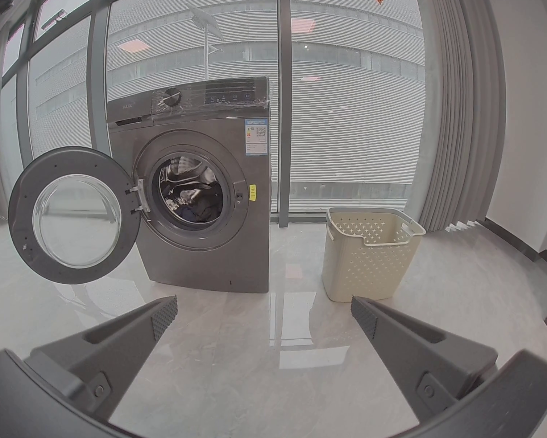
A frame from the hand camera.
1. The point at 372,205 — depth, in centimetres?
144.7 cm
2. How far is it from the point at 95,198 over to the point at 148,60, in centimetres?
123.4 cm
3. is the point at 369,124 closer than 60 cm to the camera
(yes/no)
no
